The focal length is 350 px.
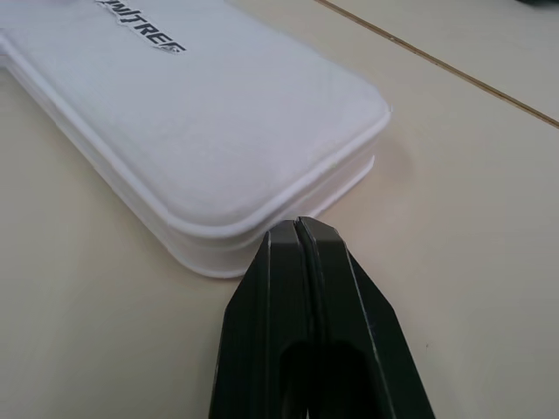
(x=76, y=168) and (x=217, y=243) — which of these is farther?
(x=76, y=168)

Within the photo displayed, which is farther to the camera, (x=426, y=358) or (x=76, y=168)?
(x=76, y=168)

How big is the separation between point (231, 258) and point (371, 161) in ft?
0.205

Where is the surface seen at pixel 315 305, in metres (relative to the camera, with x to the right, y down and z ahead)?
(0.007, 0.017, 0.060)

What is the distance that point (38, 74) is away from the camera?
0.356 ft

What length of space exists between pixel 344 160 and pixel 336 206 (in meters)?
0.023

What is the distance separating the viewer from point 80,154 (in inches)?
4.94

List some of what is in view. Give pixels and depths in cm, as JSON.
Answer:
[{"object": "box", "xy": [193, 122], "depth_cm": 9.4}]

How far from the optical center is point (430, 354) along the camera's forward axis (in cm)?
8.8

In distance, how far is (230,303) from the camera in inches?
2.54

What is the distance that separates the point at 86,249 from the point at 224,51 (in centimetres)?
8.0

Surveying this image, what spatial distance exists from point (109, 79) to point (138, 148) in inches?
1.30

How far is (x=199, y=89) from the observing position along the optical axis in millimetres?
104

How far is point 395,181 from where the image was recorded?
0.417 feet

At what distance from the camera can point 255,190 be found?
3.32 inches

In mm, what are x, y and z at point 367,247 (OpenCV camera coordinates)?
(29, 12, 110)

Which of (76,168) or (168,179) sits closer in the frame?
(168,179)

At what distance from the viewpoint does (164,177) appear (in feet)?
0.276
